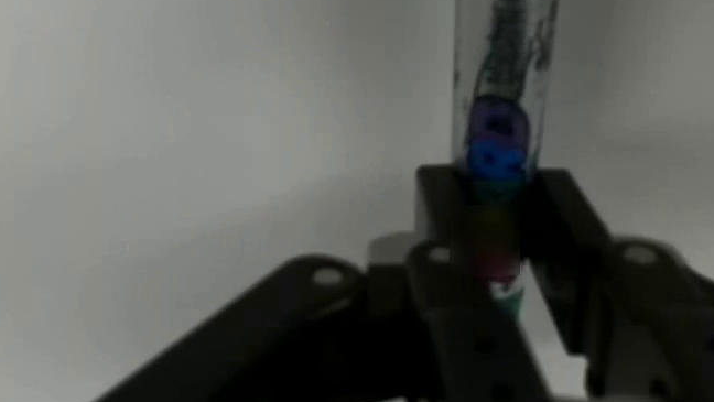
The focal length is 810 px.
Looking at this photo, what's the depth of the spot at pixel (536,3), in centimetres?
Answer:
14.3
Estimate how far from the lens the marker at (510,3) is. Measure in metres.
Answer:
0.143
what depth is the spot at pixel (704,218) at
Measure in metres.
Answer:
0.204
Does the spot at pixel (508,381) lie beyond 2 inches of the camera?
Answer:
Yes
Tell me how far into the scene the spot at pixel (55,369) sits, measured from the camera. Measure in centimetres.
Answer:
23.2
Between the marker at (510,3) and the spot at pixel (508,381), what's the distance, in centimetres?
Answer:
7.5
